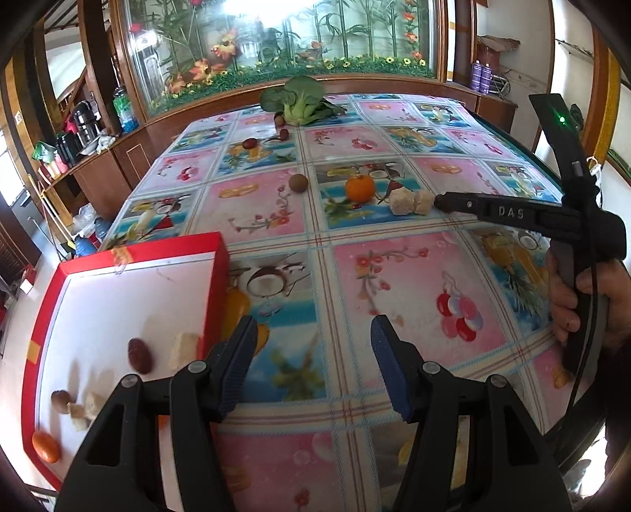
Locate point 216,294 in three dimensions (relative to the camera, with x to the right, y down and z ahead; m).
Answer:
(-0.069, 0.025, 0.163)

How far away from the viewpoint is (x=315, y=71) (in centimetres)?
101.7

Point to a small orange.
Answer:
[45,446]

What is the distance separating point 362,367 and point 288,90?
1.521ft

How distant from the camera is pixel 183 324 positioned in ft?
0.534

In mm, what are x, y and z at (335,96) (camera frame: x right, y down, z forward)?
(58, -420, 522)

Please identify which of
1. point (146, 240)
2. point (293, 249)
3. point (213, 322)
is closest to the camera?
point (213, 322)

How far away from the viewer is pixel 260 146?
37.7 centimetres

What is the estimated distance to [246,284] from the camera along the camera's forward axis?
0.197 metres

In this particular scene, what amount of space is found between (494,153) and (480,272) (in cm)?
33.9

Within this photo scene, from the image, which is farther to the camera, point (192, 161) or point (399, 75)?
point (399, 75)

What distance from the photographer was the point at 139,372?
129 mm

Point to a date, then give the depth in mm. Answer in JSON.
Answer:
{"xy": [139, 355], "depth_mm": 130}

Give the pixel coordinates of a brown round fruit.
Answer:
[60,401]

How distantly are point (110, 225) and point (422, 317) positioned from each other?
172.0cm

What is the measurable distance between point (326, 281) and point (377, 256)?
0.164 ft

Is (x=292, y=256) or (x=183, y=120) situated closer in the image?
(x=292, y=256)

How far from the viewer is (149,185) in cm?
32.9

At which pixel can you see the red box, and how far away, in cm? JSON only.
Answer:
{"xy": [214, 276], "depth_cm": 16.4}

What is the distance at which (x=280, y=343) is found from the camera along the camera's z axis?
0.527 feet

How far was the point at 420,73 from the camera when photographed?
3.363 ft
